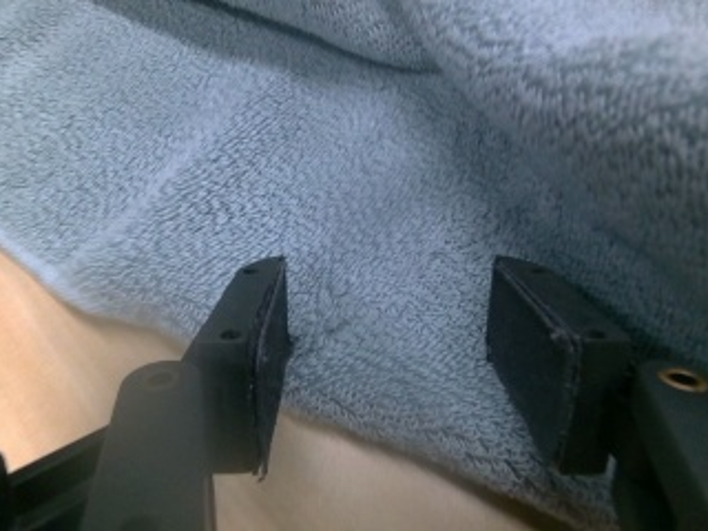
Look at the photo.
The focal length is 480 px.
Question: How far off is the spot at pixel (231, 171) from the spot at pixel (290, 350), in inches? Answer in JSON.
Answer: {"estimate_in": 2.4}

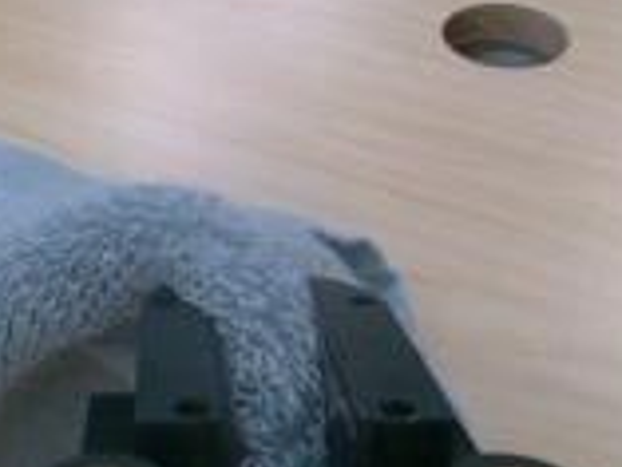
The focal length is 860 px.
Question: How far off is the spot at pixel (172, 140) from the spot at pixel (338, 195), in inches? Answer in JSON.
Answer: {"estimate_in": 2.7}

